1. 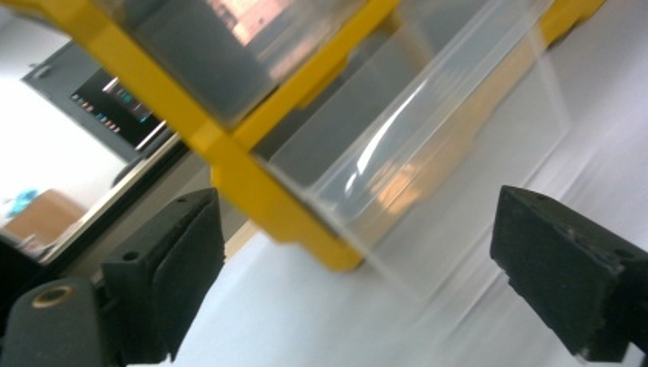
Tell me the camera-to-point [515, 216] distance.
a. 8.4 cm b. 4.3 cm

a

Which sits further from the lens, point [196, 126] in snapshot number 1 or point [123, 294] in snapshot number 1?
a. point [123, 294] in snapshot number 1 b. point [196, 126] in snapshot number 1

b

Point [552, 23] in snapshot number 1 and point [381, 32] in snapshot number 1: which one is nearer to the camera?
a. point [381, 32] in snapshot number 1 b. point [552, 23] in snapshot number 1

a

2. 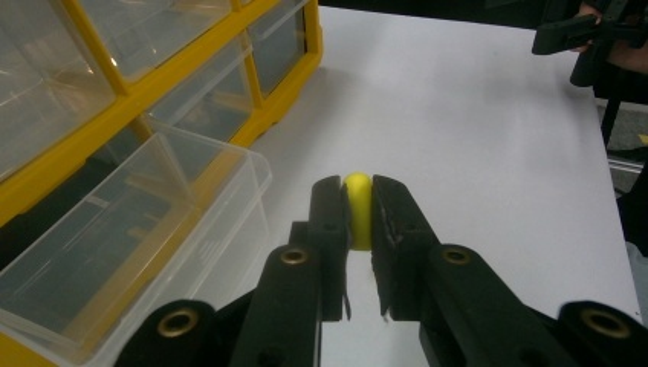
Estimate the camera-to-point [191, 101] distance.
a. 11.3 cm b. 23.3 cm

b

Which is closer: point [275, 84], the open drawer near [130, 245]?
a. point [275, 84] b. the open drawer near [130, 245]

b

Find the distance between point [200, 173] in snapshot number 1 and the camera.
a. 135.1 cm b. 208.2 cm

a

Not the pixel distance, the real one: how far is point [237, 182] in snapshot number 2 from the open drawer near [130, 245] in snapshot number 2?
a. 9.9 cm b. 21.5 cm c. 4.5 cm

a

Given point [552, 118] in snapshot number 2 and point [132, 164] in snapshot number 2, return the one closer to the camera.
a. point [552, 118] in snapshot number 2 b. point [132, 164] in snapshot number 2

b

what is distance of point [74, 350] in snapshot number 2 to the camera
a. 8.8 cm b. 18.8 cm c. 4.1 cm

b

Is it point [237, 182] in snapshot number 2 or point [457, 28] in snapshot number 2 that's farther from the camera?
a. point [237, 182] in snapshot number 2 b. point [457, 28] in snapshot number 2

b

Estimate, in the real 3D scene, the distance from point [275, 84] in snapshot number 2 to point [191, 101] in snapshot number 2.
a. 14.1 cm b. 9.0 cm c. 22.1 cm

a

